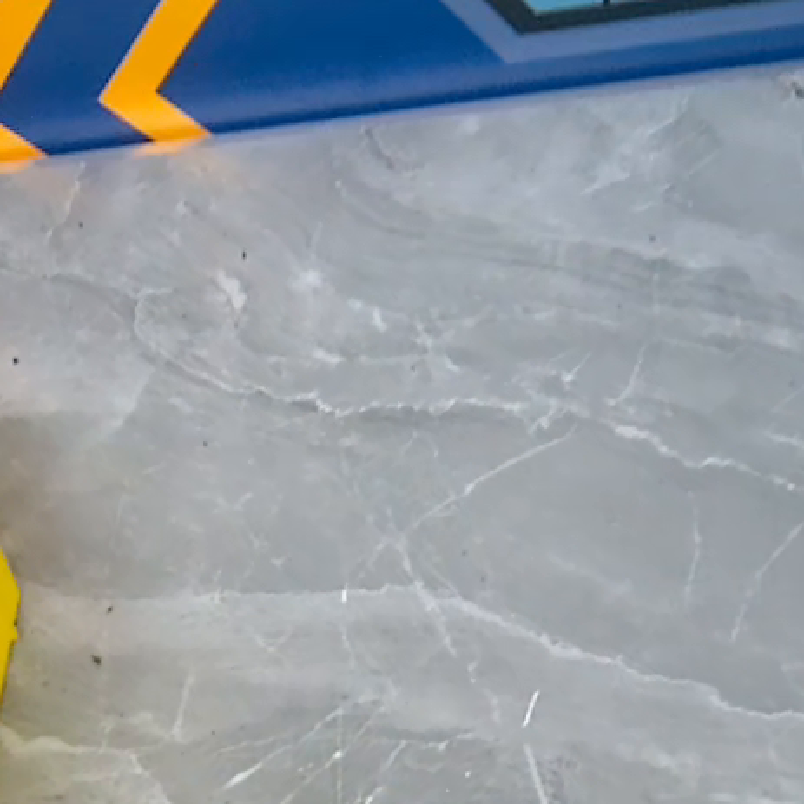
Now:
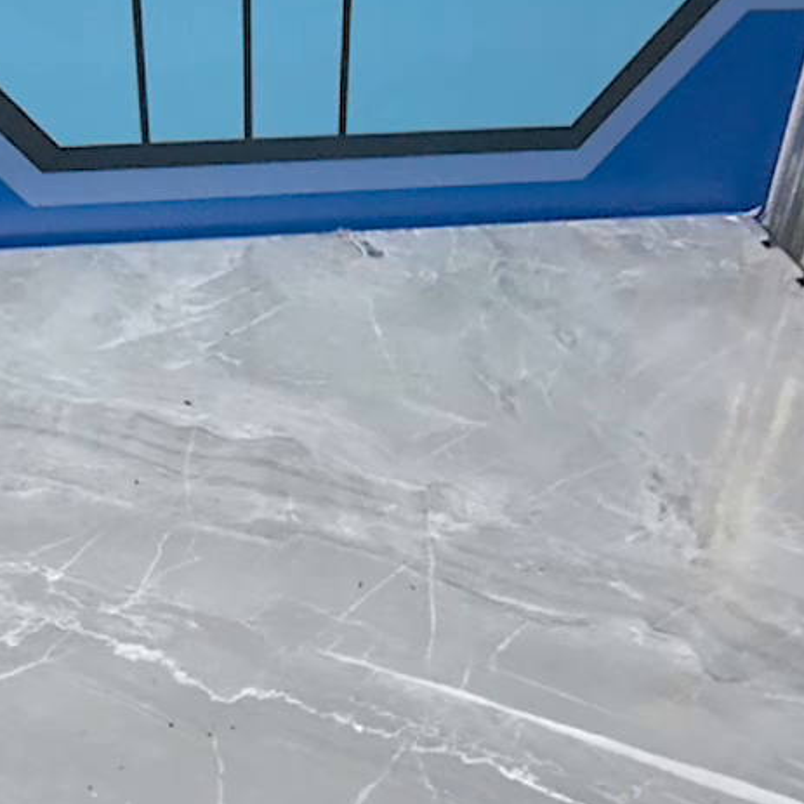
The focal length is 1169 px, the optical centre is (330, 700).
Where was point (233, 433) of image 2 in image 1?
[689, 263]
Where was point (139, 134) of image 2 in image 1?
out of view
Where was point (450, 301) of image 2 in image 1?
out of view
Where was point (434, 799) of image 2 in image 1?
out of view
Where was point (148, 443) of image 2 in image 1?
[625, 273]
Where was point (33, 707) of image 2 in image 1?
[565, 468]
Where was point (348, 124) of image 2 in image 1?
out of view
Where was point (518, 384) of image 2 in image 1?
out of view
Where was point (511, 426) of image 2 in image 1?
out of view
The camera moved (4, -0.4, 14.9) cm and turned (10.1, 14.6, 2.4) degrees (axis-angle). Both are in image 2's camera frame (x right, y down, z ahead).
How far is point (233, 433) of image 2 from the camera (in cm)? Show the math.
In image 1: (689, 263)
Lens distortion: small, but non-square pixels can throw off triangulation
Depth by eye ≈ 33.3 cm
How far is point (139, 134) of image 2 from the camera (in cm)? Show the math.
In image 1: out of view, so can't triangulate
Depth by eye ≈ 42.4 cm
